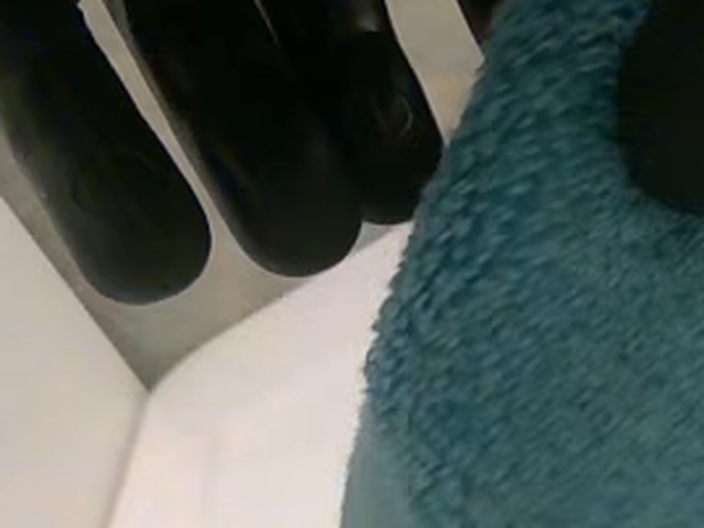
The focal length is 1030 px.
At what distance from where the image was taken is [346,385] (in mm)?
524

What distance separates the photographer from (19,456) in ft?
1.63

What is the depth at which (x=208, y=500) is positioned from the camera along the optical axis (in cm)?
48.9

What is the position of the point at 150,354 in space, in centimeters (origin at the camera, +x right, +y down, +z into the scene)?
(-13.6, 6.2, 70.8)

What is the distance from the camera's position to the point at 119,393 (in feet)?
2.14

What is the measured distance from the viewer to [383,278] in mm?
625

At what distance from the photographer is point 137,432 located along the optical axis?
64.0cm

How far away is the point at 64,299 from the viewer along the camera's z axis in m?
0.67

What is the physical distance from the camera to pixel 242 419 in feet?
1.82

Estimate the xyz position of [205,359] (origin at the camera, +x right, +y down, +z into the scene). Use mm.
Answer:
(-95, 62, 675)

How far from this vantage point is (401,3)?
657 mm

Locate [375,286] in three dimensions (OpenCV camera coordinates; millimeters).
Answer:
(15, 14, 621)
